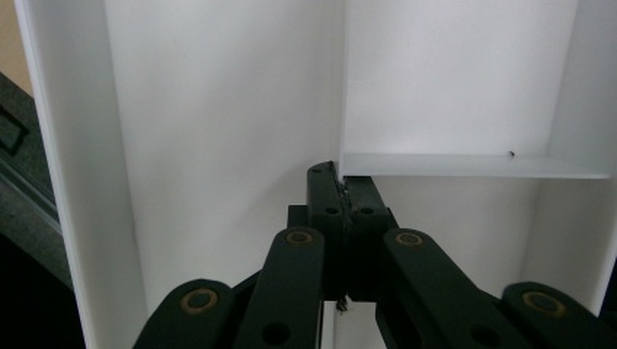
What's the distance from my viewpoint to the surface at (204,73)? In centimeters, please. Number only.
15
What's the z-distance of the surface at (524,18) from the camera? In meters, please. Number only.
0.14
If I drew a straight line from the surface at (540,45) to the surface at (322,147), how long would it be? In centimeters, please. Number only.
11
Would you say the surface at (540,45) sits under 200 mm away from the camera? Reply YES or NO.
YES
